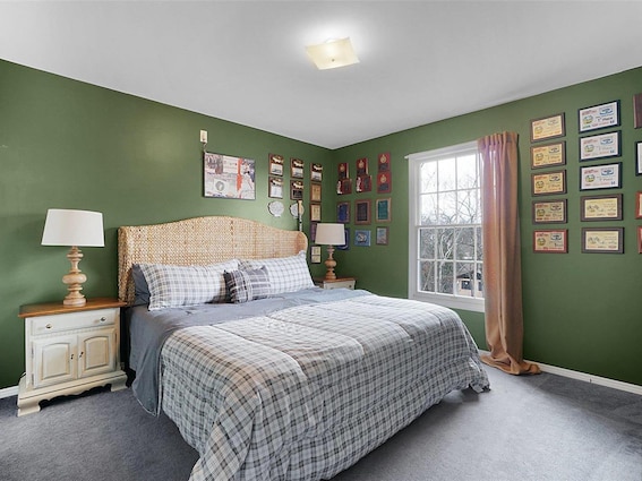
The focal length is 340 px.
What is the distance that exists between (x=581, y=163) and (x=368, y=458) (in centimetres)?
287

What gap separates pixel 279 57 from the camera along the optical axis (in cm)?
247

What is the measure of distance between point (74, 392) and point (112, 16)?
2548 millimetres

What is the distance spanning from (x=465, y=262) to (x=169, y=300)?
9.67 feet

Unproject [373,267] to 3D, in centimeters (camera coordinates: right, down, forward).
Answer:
(68, 36, 447)

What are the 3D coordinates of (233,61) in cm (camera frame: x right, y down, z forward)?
(-65, -134, 254)

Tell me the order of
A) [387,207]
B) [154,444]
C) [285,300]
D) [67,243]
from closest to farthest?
1. [154,444]
2. [67,243]
3. [285,300]
4. [387,207]

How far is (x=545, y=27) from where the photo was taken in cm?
215

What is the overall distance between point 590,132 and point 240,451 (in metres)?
3.43

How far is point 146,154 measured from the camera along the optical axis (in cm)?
321

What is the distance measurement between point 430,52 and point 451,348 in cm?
211

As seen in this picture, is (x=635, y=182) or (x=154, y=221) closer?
(x=635, y=182)

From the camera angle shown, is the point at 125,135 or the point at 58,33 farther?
the point at 125,135

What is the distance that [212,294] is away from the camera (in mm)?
2947

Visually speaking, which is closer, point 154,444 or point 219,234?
point 154,444

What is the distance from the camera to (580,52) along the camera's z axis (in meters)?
2.43

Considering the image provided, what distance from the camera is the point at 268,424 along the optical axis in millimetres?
1397

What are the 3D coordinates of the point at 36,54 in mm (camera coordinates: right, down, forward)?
(-2079, -1357, 2457)

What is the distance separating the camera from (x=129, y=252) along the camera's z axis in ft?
9.80

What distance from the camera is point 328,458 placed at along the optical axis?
1.62 meters

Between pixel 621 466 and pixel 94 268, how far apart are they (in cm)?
384

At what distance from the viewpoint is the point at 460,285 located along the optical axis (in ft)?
12.2

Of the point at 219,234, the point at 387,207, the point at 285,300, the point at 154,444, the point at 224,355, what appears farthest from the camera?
the point at 387,207
